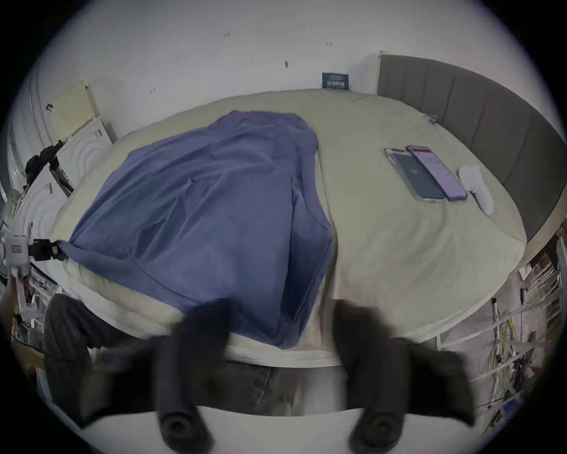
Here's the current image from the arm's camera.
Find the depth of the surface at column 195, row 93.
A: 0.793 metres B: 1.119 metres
A: 0.793 metres
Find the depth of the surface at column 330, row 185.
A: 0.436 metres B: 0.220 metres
B: 0.220 metres
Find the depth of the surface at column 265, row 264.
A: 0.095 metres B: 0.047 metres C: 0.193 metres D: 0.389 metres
C: 0.193 metres
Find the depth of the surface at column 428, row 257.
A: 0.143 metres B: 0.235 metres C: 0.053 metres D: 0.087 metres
A: 0.143 metres
